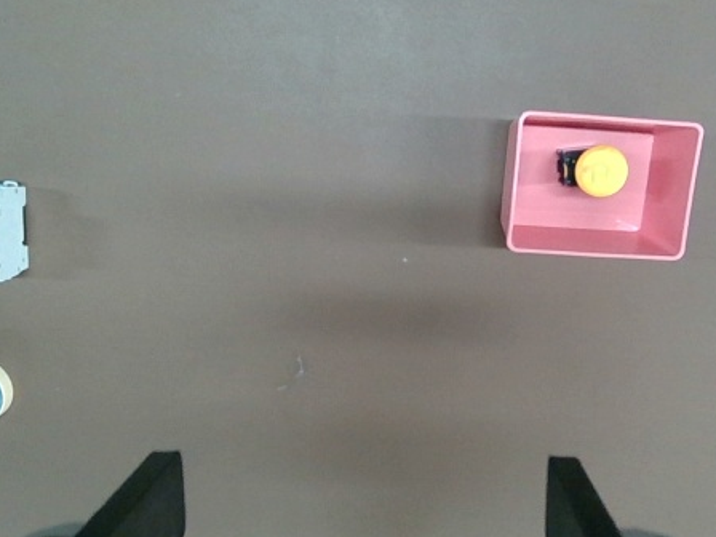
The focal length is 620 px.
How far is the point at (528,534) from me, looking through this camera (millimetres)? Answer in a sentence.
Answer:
From the look of it, the point at (528,534) is 622 millimeters from the camera.
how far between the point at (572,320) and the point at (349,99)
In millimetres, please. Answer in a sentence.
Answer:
The distance from the point at (572,320) to the point at (349,99) is 285 millimeters.
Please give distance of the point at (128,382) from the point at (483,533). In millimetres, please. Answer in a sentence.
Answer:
The straight-line distance between the point at (128,382) and the point at (483,533) is 376 millimeters.
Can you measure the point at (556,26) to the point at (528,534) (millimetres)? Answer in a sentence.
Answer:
The Euclidean distance from the point at (556,26) to the point at (528,534) measures 490 millimeters.
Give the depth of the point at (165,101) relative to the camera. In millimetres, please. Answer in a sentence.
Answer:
The distance from the camera to the point at (165,101) is 527 millimeters.
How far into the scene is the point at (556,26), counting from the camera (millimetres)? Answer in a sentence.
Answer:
Looking through the camera, the point at (556,26) is about 498 millimeters away.
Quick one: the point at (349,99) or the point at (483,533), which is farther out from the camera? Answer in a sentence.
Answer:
As for the point at (483,533) and the point at (349,99), the farther away is the point at (483,533).
